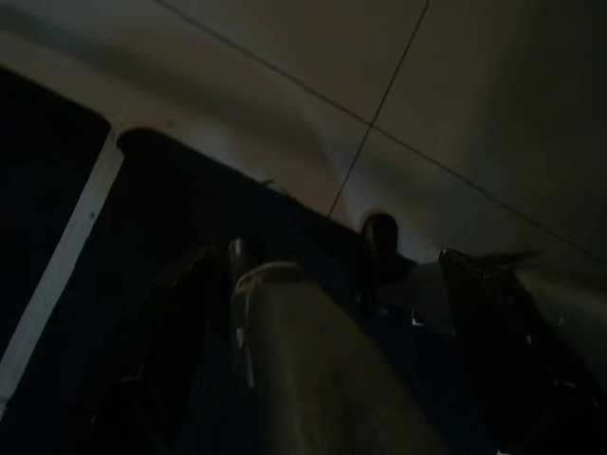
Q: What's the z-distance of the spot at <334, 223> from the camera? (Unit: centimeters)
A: 63.0cm.
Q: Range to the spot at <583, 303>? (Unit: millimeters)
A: 286mm.
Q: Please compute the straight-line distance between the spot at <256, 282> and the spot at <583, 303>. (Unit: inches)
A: 9.7in.
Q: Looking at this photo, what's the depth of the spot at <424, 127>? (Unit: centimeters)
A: 65.1cm.
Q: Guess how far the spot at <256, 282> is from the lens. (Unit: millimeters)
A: 297mm.
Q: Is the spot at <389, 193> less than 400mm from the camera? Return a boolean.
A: False
